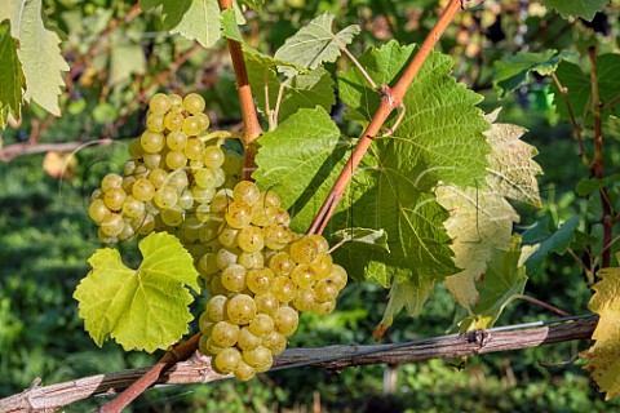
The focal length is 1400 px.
> Depth-wise, which is further back, the large vine leaf at (x=487, y=209) or the vine stem at (x=598, y=160)?
The vine stem.
> If I'm looking through this camera, how far away is the grape bunch at (x=261, y=282)? (in cm)
About 77.9 centimetres.
> I'm about to grab the grape bunch at (x=261, y=282). How wide is it? (in cm)
About 7.9 centimetres.
> Determine whether the yellowing leaf at (x=138, y=294) is narrower than 3.6 centimetres. Reply YES or NO.
NO.
> The cluster of grapes at (x=218, y=235) is how far from the grape bunch at (x=261, y=282)? (in cm)
About 4.5 centimetres.
> How wide should I open the fingers to get around the vine stem at (x=598, y=160)? (in cm)
About 0.7 centimetres.
